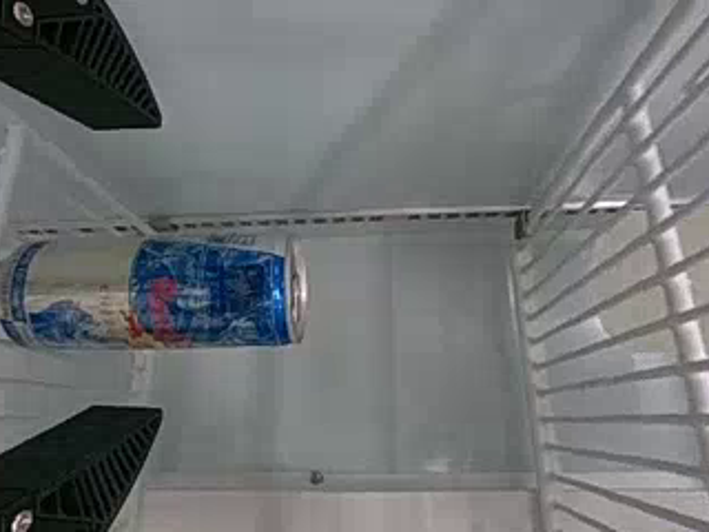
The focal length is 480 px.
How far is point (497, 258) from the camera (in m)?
0.37
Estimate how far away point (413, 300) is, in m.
0.37
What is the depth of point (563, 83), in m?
0.22
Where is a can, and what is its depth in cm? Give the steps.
Location: (158, 293)
Edge pixels: (150, 237), (152, 345)
Size in the image = √((152 − 150)² + (345 − 237)²) = 108 px
Real size ≈ 4.9 cm
Depth = focal length × real size ÷ size in the image = 480 × 4.9 ÷ 108 = 21.8 cm
